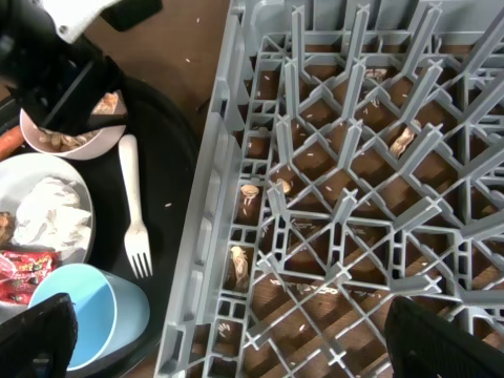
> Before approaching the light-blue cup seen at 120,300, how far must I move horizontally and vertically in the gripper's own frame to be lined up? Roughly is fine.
Go 9 cm to the left and 13 cm down.
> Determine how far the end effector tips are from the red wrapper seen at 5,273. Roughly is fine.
Approximately 36 cm.
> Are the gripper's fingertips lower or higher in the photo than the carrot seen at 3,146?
In the photo, the gripper's fingertips appear lower than the carrot seen at 3,146.
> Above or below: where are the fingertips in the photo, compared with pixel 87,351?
The fingertips appear above pixel 87,351 in the photo.
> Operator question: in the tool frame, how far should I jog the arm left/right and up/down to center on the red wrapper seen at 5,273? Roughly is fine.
To line the gripper up with the red wrapper seen at 5,273 in its own frame, it should move 24 cm to the left and 16 cm down.
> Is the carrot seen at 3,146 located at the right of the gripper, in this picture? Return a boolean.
False
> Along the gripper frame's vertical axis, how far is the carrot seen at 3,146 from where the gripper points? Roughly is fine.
In the gripper's frame, the vertical correction needed to align with the carrot seen at 3,146 is 5 cm down.
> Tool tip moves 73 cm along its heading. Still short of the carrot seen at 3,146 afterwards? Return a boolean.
False
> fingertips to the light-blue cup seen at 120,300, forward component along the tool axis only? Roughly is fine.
About 14 cm.
